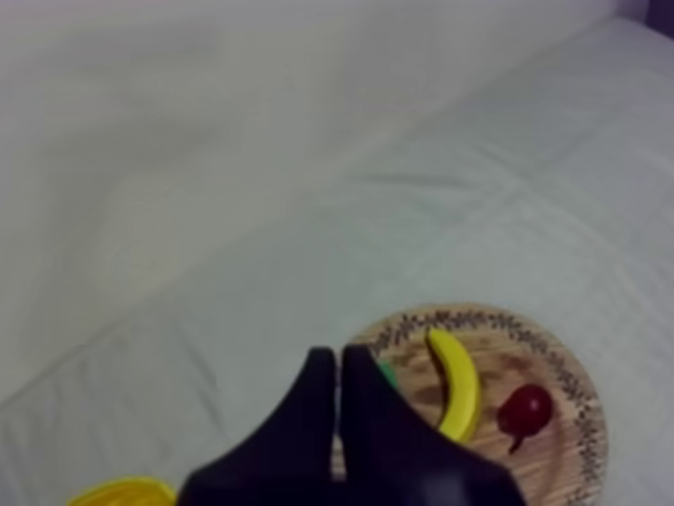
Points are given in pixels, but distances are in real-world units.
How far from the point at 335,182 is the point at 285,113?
153mm

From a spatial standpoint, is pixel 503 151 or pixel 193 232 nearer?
pixel 193 232

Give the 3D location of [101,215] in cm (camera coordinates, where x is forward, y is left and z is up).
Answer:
(56.5, 27.5, 4.4)

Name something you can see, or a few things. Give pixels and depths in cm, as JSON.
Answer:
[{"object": "board", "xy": [494, 353], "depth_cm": 56.8}]

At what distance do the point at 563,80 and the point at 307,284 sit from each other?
0.648 meters

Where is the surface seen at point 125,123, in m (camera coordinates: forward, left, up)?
(0.523, 0.230, 0.142)

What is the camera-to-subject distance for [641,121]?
80.5cm

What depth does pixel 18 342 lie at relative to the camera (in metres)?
0.568

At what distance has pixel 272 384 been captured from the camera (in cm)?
58.2

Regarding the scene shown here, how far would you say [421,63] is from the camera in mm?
768

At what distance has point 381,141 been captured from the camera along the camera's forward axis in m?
0.805

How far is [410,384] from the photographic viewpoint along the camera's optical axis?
1.841 ft

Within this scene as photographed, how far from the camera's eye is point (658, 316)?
570 millimetres

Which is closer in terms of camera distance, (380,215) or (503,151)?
(380,215)

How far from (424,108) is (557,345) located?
0.456 meters

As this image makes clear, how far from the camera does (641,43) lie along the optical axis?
98.4 cm

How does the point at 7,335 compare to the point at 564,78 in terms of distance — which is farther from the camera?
the point at 564,78

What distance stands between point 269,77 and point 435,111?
34.6cm
